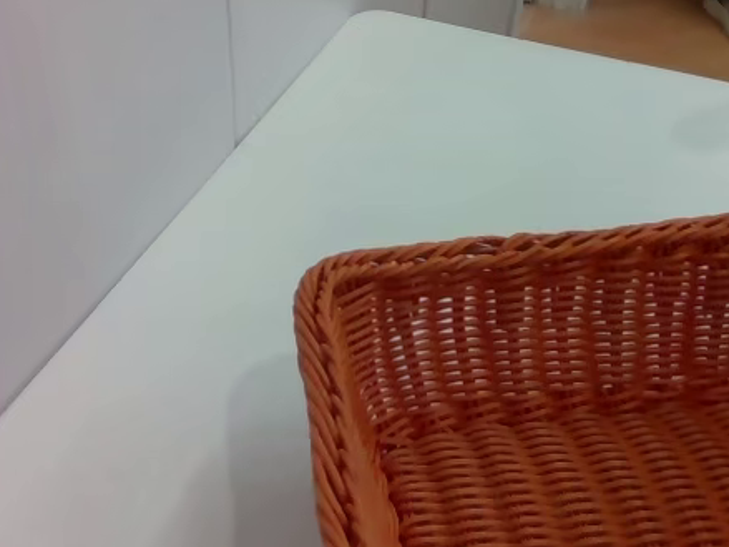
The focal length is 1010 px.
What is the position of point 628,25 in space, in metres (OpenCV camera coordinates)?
(0.615, -0.578, 2.336)

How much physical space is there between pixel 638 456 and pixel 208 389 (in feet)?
0.646

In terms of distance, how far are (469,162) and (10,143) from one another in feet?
0.972

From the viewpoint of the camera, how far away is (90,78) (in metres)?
0.460

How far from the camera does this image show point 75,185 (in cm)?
47.0

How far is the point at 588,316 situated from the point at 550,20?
6.666 ft

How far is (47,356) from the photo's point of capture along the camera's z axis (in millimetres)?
483

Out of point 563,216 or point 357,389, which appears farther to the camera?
point 563,216

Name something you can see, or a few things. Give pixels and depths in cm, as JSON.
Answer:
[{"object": "orange basket", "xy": [650, 486], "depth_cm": 42.2}]

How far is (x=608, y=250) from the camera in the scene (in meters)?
0.420

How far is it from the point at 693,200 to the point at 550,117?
0.117 metres

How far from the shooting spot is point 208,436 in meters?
0.456

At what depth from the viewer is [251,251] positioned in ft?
1.823

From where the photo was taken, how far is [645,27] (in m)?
2.332

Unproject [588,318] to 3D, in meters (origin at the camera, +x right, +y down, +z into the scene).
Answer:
(0.098, 0.020, 0.438)

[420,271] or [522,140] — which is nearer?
[420,271]

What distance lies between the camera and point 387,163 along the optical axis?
625 mm
